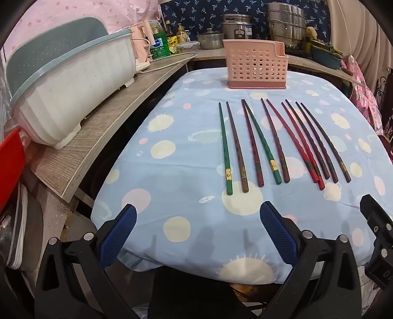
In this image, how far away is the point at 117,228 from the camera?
7.8 centimetres

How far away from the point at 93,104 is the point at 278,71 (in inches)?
19.75

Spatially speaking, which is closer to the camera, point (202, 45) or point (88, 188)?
point (88, 188)

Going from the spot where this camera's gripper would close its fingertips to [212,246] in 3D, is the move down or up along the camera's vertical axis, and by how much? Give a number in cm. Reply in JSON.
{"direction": "down", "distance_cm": 6.4}

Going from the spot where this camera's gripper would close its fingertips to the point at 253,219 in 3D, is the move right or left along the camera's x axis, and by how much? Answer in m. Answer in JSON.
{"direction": "right", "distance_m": 0.069}

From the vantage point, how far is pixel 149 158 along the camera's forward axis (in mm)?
262

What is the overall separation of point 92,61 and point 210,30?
86.0cm

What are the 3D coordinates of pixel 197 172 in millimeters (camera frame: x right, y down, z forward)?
(1, 20, 225)

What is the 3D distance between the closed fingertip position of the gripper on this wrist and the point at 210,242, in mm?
67

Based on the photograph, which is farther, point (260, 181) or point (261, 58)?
point (261, 58)

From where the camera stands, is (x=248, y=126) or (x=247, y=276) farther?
(x=248, y=126)

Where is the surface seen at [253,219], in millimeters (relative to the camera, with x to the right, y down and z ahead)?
(68, 73, 163)

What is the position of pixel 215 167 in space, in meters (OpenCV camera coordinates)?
(0.027, 0.012, 0.226)

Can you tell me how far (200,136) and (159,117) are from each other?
0.443 feet

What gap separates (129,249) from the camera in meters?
0.16

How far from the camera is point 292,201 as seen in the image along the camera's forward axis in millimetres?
165

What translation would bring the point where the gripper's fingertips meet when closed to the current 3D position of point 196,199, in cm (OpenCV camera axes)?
(0.0, 1.9, 6.4)

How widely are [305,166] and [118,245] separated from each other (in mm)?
255

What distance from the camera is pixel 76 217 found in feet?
0.76

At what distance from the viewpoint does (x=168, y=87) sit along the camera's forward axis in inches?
20.17

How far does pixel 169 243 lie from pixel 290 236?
141mm

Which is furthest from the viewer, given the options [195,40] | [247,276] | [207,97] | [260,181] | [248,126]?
[195,40]

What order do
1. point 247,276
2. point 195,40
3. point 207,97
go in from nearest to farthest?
point 247,276 → point 207,97 → point 195,40

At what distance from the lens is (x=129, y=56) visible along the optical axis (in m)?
0.34

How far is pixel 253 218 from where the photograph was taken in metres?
0.16

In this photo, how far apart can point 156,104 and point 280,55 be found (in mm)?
422

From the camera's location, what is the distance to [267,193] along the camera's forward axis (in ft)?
0.60
